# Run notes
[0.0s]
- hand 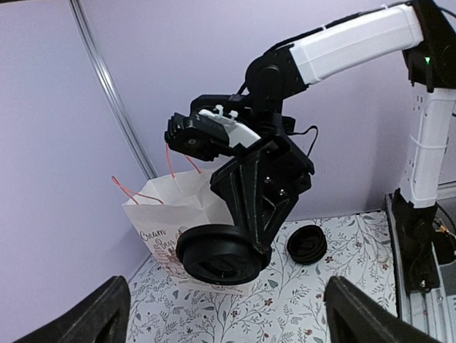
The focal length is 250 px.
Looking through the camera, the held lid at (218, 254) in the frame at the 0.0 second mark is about 18.5 centimetres away.
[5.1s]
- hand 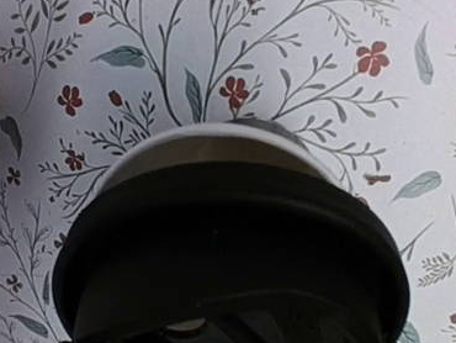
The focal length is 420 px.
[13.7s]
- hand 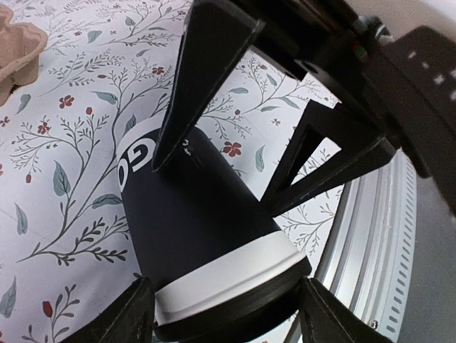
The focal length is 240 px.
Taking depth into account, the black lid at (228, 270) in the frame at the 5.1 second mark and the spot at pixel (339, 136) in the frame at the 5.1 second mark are 15.8 centimetres apart.
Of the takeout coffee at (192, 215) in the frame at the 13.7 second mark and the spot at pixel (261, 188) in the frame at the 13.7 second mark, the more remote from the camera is the spot at pixel (261, 188) in the frame at the 13.7 second mark.
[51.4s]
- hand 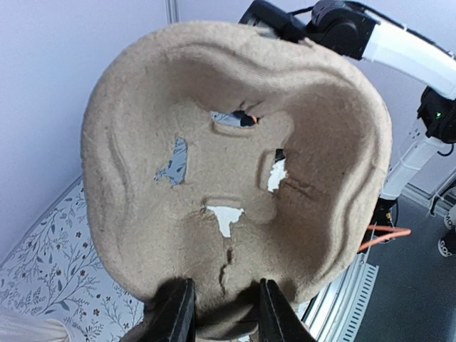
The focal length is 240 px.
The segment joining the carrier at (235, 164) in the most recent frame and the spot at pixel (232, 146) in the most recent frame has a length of 0.9 centimetres.
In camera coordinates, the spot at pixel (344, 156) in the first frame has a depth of 58.4 centimetres.
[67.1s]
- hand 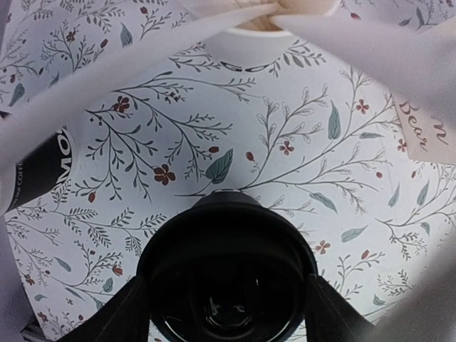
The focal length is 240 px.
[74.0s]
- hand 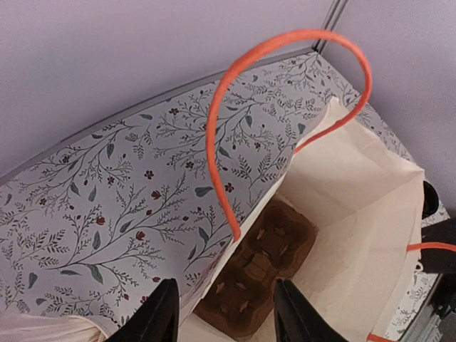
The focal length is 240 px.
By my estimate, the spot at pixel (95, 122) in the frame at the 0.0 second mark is 70.1 centimetres from the camera.
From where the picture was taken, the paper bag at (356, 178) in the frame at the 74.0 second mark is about 22.8 centimetres away.
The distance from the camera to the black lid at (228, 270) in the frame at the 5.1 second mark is 7.1 centimetres.
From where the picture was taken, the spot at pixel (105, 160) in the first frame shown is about 72.3 centimetres away.
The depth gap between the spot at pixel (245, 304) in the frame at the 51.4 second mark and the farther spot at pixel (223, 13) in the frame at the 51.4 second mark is 53.5 centimetres.
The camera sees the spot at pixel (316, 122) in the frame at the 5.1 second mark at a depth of 21.3 centimetres.
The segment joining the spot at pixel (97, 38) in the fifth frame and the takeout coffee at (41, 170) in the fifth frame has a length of 13.9 centimetres.
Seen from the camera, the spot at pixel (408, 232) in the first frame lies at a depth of 33.7 centimetres.
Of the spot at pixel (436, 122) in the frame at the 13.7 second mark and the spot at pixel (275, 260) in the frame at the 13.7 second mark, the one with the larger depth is the spot at pixel (275, 260) in the frame at the 13.7 second mark.
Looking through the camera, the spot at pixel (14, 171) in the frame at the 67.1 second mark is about 11.7 centimetres away.
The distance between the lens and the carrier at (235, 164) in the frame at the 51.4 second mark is 11.4 centimetres.
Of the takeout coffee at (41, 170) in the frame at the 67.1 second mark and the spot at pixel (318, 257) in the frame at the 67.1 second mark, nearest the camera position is the takeout coffee at (41, 170) in the frame at the 67.1 second mark.
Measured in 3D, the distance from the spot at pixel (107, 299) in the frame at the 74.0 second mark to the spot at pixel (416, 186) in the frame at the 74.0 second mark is 42.0 centimetres.
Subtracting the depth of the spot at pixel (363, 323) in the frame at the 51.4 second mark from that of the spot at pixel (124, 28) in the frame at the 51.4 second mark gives 17.2 centimetres.
